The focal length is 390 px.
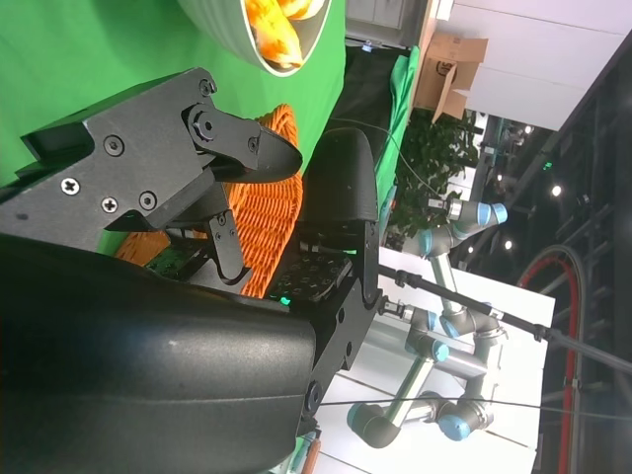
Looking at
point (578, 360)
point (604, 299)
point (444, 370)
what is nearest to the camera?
point (444, 370)

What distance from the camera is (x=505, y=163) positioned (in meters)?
5.936

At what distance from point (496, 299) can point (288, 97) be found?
1.819 m

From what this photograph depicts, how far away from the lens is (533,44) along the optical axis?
222.4 centimetres

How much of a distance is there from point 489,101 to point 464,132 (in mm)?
2002

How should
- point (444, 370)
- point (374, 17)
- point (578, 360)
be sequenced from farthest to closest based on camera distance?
point (578, 360)
point (374, 17)
point (444, 370)

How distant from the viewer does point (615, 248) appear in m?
3.795

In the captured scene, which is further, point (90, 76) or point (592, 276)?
point (592, 276)

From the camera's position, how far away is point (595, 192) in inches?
169.08

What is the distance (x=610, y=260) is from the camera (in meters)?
4.049

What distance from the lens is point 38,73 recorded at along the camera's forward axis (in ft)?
0.712

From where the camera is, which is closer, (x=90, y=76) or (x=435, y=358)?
(x=90, y=76)

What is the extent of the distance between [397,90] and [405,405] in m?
1.105

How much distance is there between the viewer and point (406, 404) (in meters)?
1.406

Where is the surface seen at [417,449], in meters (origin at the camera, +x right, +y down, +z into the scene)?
(0.441, 0.985, 1.754)

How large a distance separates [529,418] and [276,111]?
1.962m

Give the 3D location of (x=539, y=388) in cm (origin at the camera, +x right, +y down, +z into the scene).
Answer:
(102.0, 71.3, 177.6)

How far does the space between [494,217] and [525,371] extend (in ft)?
3.088

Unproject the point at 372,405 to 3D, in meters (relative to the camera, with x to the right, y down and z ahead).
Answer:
(0.201, 0.663, 1.497)

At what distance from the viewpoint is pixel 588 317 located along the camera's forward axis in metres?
4.003

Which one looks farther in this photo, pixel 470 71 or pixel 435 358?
pixel 470 71

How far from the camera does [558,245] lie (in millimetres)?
4738

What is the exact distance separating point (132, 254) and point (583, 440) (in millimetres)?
4099
